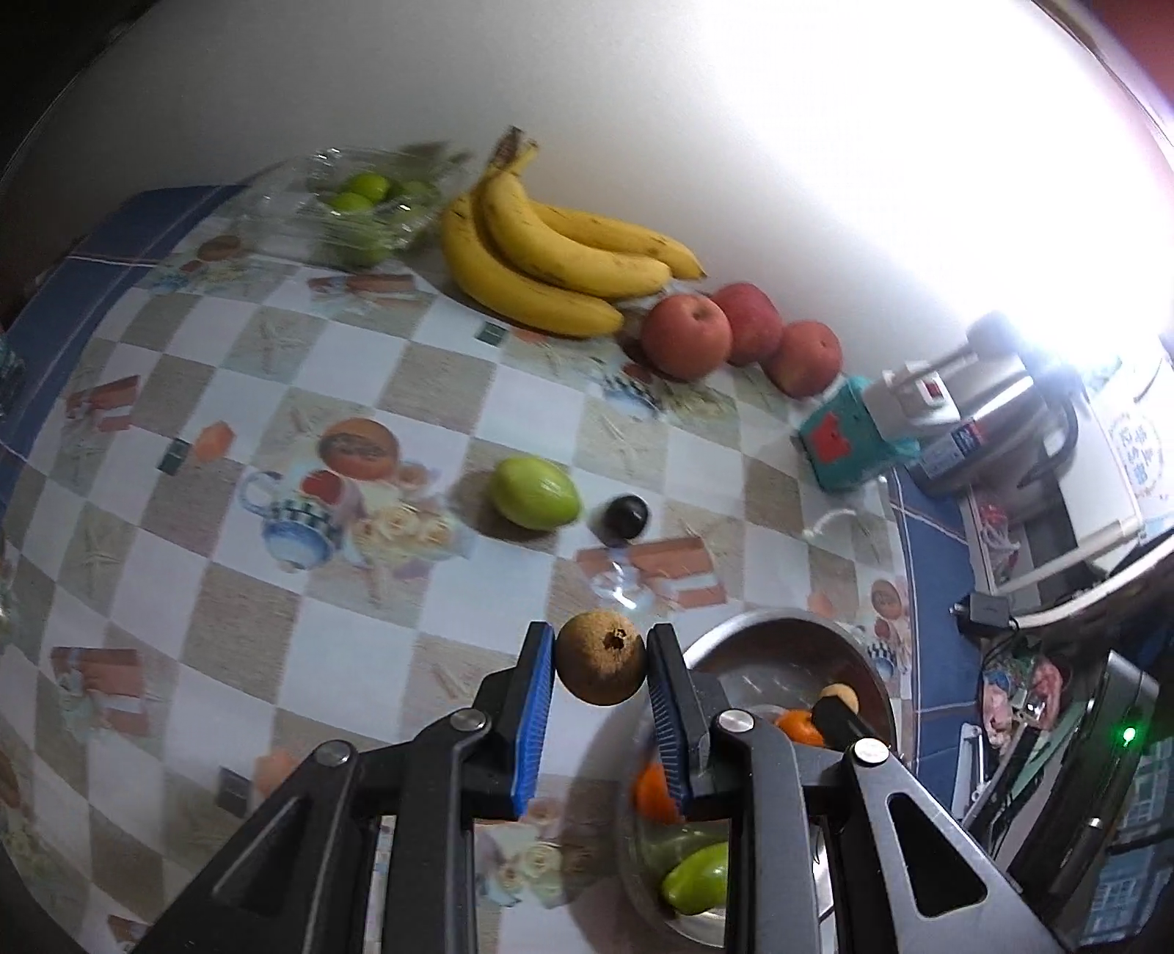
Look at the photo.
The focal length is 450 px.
The small round brown fruit at (x=601, y=664) is at a depth of 11 cm.
A grasp on the green fruit at (x=532, y=492) requires a jaw opening of about 5 cm.
The depth of the green fruit at (x=532, y=492) is 24 cm.
